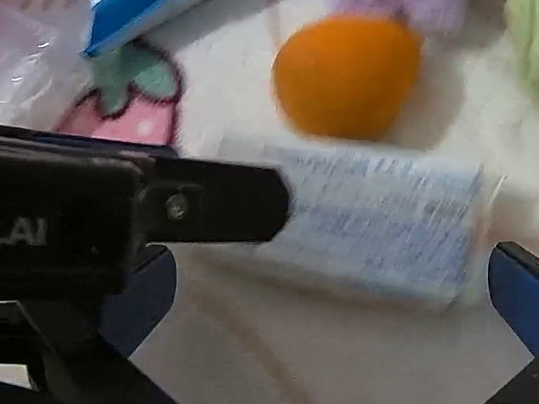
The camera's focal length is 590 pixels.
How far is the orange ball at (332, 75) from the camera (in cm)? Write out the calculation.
Actual size ~ 4.8 cm
Edges: (271, 74), (419, 78)
Size in pixels = sqrt((419 - 271)**2 + (78 - 74)**2) = 148 px
Depth = focal length * actual size / size in pixels = 590 * 4.8 / 148 = 19.1 cm
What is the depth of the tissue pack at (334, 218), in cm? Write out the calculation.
Actual size ~ 4.4 cm
Edges: (321, 291), (348, 143)
Size in pixels = sqrt((348 - 321)**2 + (291 - 143)**2) = 150 px
Depth = focal length * actual size / size in pixels = 590 * 4.4 / 150 = 17.3 cm
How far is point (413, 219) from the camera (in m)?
0.16
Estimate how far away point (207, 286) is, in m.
0.18
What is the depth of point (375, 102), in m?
0.18
